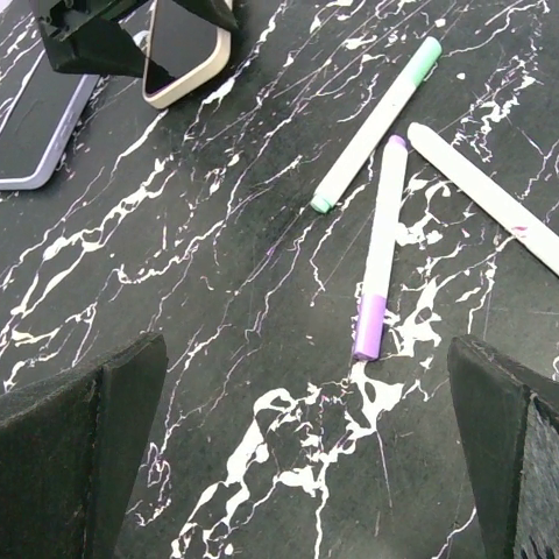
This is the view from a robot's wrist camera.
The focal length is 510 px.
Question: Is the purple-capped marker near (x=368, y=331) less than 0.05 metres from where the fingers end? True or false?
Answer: False

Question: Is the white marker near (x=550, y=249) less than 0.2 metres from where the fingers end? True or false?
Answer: True

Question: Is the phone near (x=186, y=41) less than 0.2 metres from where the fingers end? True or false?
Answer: False

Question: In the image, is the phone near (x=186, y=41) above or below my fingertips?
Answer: Above

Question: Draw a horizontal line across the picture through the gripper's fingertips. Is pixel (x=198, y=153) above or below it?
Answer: Above

